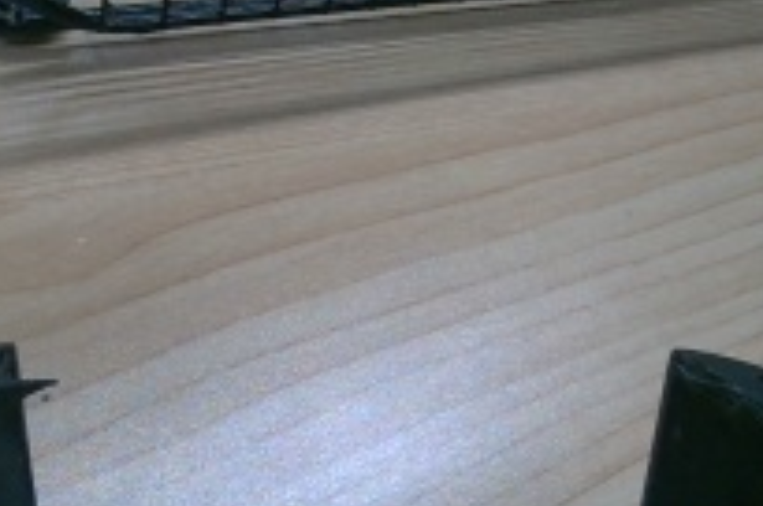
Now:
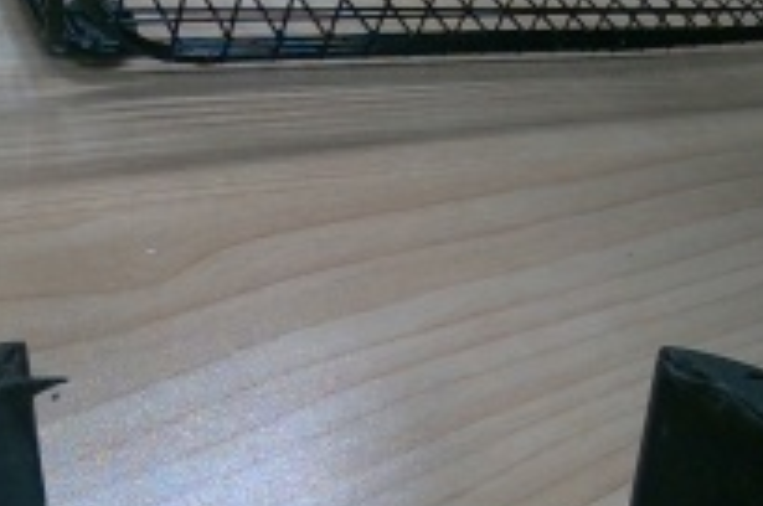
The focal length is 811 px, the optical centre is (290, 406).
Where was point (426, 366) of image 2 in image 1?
[391, 351]
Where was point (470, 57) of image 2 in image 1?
[445, 6]
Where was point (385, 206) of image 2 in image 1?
[348, 176]
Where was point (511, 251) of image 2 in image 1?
[492, 216]
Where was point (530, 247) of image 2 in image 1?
[513, 211]
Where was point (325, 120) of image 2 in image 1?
[282, 86]
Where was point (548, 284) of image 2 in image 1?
[534, 251]
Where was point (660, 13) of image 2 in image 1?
out of view
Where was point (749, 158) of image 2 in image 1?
out of view
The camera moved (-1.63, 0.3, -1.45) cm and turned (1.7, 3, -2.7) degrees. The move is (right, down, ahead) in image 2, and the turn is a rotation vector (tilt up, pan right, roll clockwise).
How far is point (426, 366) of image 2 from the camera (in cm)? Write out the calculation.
Match in image 1: (391, 351)
Lens distortion: small
Corrected for the turn = (391, 351) rotated by (-1.7, -3, 2.7) degrees = (350, 379)
Parallax in x = 350 - 426 = -76 px
Pixels from centre = 350 - 290 = 60 px
Depth = (focal length * move right - pixels from centre * move ahead) / parallax = (811 * (-1.63) - 60 * (-1.45)) / (-76) = (-1321.93 - (-87)) / (-76) = -1234.93 / (-76) = 16.2 cm
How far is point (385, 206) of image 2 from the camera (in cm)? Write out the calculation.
Match in image 1: (348, 176)
Lens distortion: small
Corrected for the turn = (348, 176) rotated by (-1.7, -3, 2.7) degrees = (315, 204)
Parallax in x = 315 - 385 = -70 px
Pixels from centre = 315 - 290 = 25 px
Depth = (focal length * move right - pixels from centre * move ahead) / parallax = (811 * (-1.63) - 25 * (-1.45)) / (-70) = (-1321.93 - (-36.25)) / (-70) = -1285.68 / (-70) = 18.4 cm
